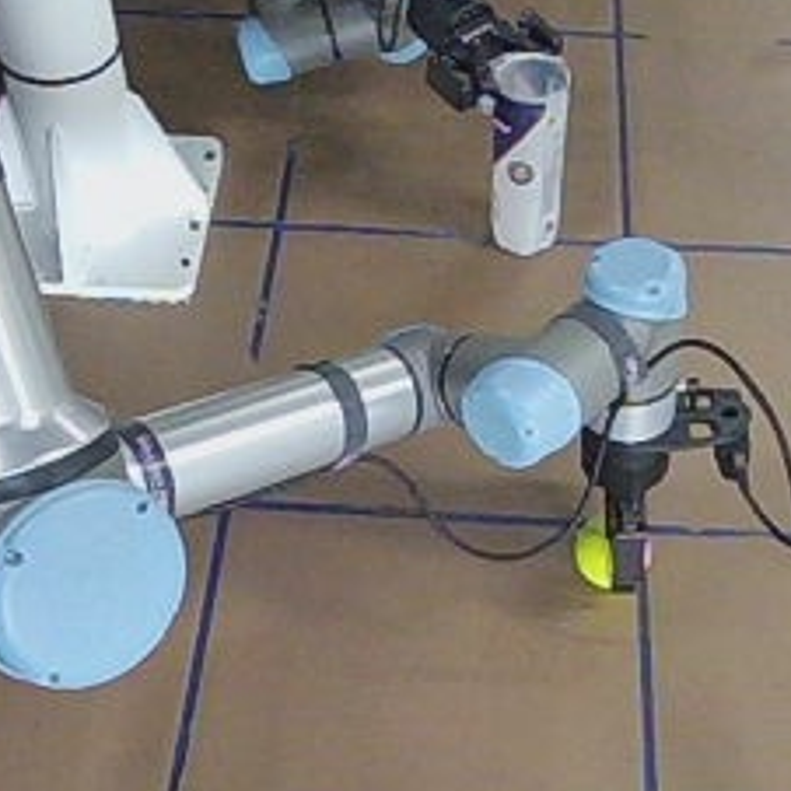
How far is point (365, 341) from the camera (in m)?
1.38
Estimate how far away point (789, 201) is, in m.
1.51
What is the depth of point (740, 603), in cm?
119.1
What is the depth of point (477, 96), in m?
1.30
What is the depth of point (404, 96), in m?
1.62
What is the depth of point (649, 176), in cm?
154.4
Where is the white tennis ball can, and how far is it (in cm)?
(530, 85), 133.2 cm
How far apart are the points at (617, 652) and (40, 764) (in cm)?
51.2
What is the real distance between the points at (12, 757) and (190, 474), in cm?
36.9
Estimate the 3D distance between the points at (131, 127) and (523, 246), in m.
0.44
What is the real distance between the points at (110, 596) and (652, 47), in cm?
130.9
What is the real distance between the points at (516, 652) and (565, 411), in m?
0.32
